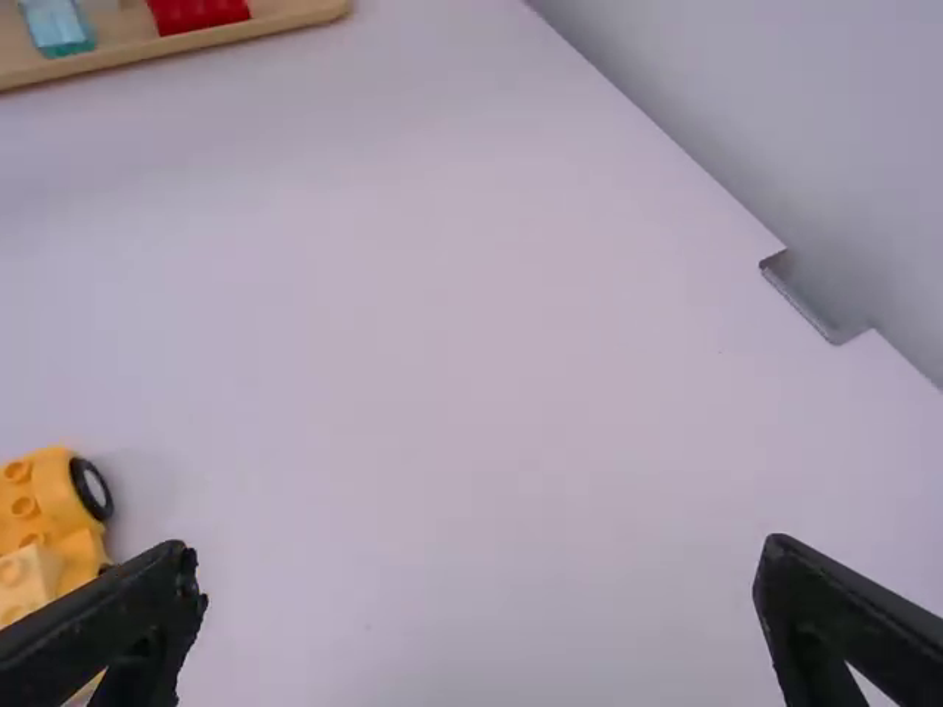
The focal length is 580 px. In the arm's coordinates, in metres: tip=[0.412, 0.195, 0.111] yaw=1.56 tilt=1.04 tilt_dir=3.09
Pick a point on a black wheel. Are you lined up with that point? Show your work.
Black wheel: pixel (90, 485)
Spot straight below the gripper: (448, 667)
Error right in the picture ≈ -0.146 m
Error up in the picture ≈ 0.061 m
Picture right, in the arm's axes = (cos(yaw), sin(yaw)) = (cos(1.56), sin(1.56)) = (0.011, 1.000)
Picture up, in the arm's axes = (-sin(yaw), cos(yaw)) = (-1.000, 0.011)
Move = error right * picture right + error up * picture up = -0.146 * (0.011, 1.000) + 0.061 * (-1.000, 0.011) = (-0.063, -0.145) m
Goal = tip + move = (0.412, 0.195) + (-0.063, -0.145) = (0.349, 0.050) m
Distance to move = sqrt((-0.063)^2 + (-0.145)^2) = 0.158 m
Lined up (within 0.02 m)? 0.158 >= 0.02, so no
